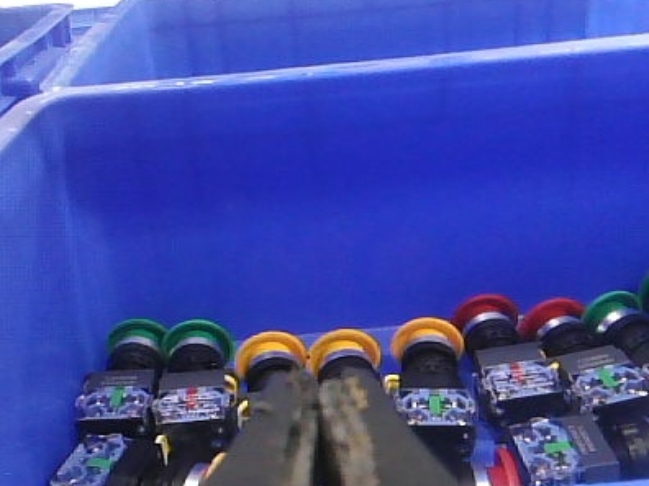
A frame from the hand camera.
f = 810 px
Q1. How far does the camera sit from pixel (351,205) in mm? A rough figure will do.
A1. 439 millimeters.

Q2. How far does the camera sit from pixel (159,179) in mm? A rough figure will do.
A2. 425 millimeters.

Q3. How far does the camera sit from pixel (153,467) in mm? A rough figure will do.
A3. 349 millimeters.

